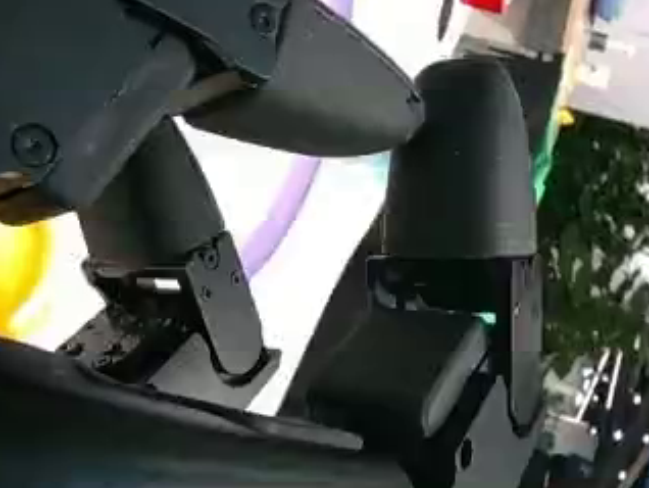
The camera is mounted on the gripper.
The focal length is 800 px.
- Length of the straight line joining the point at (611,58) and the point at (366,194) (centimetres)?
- roughly 205.6 cm
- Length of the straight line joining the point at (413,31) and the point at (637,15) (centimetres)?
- roughly 193.1 cm
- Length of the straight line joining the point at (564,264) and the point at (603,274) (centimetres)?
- roughly 22.7 cm
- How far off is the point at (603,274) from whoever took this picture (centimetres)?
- roughly 438.5 cm
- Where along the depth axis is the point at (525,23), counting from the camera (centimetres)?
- roughly 235.3 cm
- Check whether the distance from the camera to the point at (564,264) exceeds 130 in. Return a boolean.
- true
